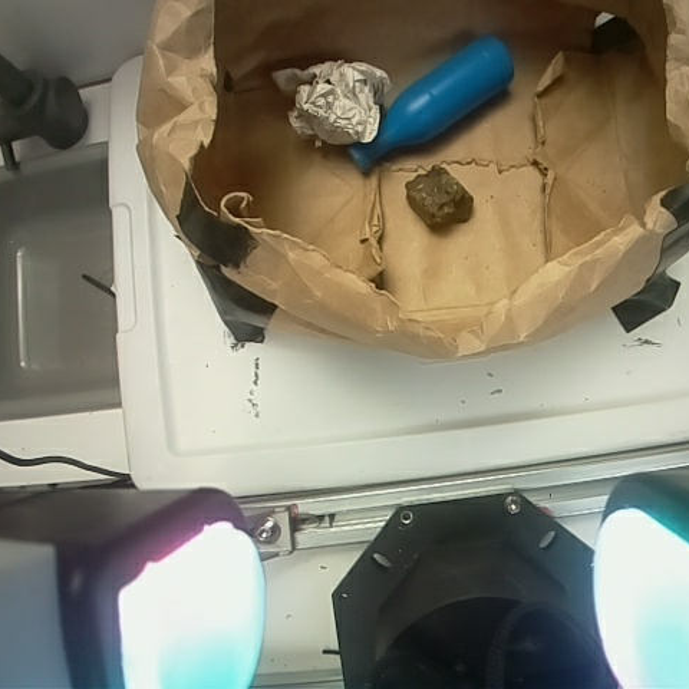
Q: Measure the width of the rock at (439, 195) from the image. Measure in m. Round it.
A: Roughly 0.04 m.
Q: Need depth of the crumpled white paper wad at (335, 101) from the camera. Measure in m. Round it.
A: Roughly 0.25 m.
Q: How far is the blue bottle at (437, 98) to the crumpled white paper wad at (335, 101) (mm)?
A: Roughly 62 mm.
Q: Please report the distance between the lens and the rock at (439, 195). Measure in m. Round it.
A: Roughly 0.28 m.
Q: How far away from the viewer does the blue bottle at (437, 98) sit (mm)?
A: Roughly 273 mm.
